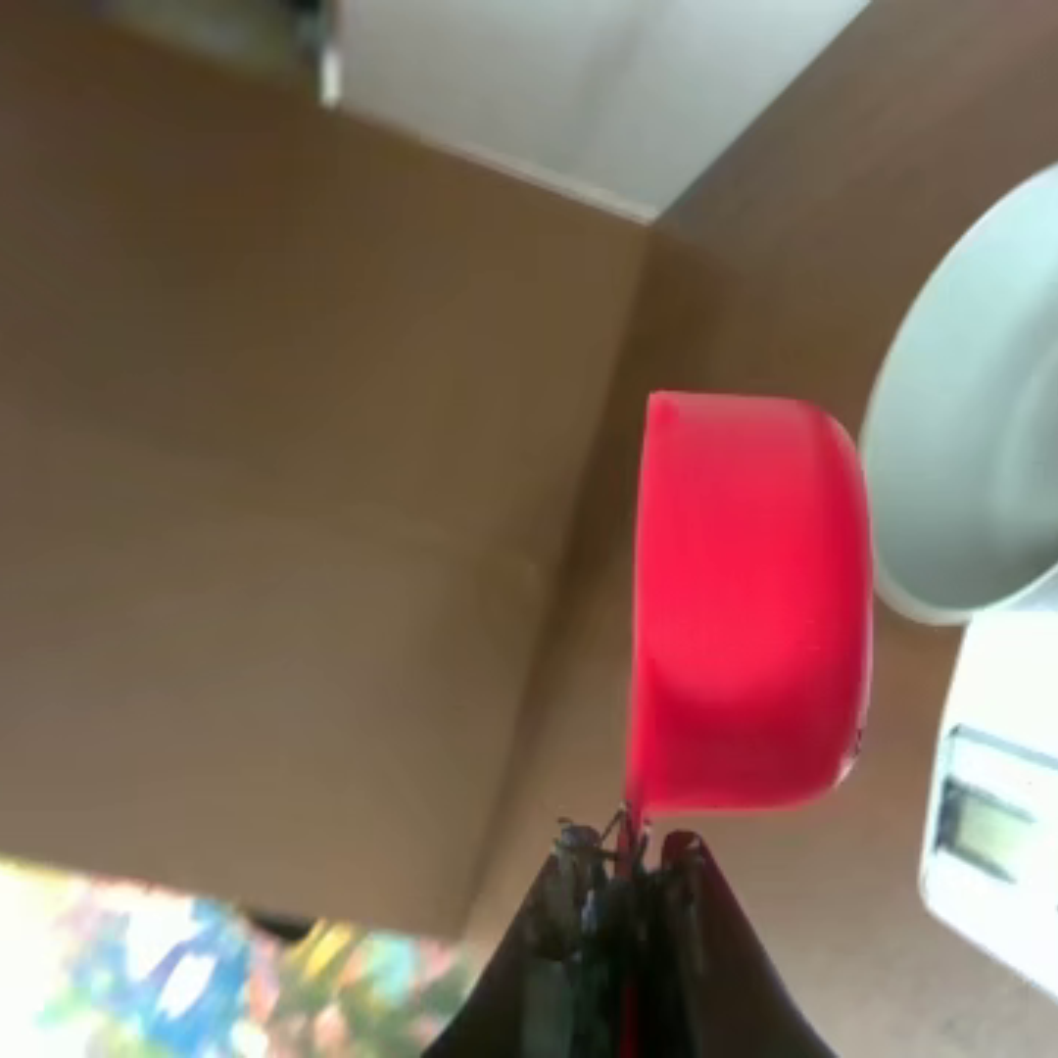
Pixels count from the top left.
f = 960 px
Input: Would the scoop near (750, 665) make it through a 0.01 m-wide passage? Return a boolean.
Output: false
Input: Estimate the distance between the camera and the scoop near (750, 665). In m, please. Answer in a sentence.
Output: It's about 0.093 m away.
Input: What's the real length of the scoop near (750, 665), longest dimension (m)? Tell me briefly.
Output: Approximately 0.045 m.
